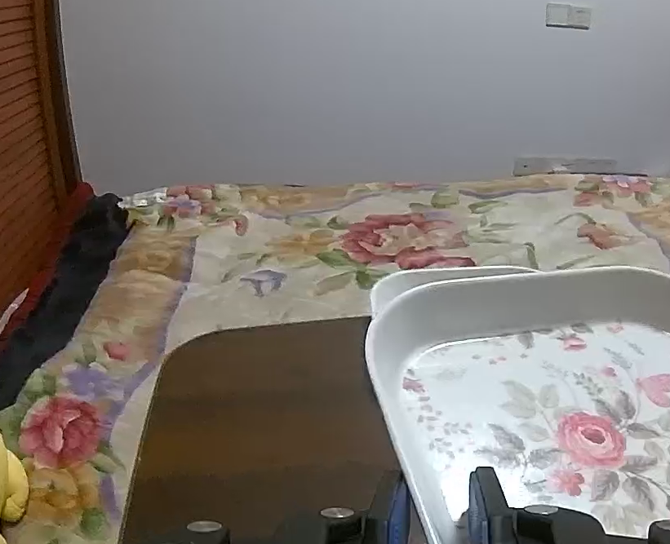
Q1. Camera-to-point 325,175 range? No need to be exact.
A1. 2.1 m

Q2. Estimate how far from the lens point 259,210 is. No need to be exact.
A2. 1.3 m

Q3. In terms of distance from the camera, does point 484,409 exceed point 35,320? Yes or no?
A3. No

